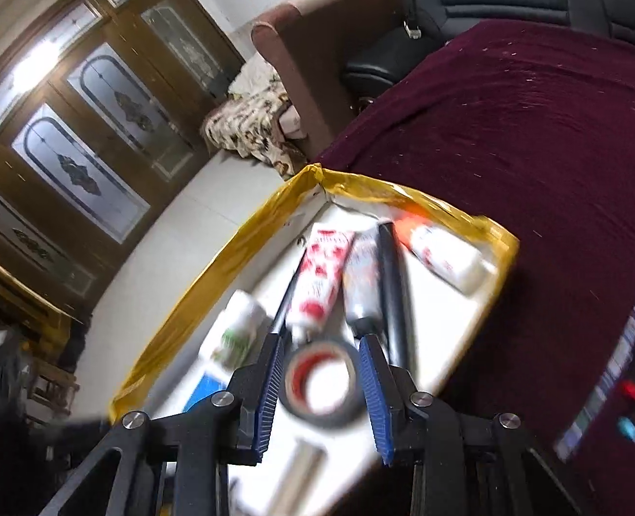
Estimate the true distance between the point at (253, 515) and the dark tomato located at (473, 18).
No dark tomato in this image
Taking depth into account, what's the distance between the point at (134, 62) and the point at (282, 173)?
About 77.7 in
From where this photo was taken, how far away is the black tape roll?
About 7.1 in
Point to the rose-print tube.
(323, 275)
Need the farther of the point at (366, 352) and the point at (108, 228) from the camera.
The point at (108, 228)
